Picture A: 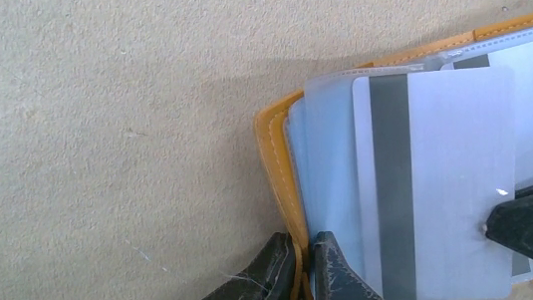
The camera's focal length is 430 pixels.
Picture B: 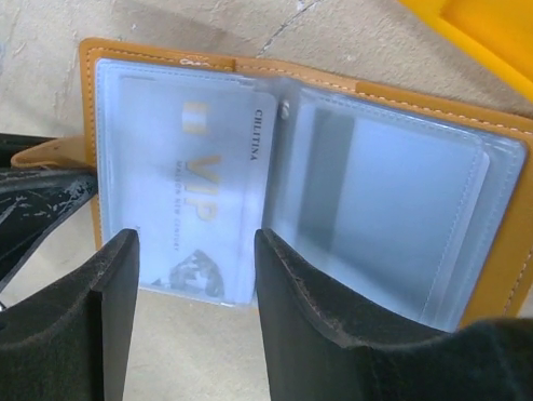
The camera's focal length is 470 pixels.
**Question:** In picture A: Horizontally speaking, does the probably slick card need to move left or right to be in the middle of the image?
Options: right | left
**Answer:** left

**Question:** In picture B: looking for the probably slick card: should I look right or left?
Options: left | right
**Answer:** left

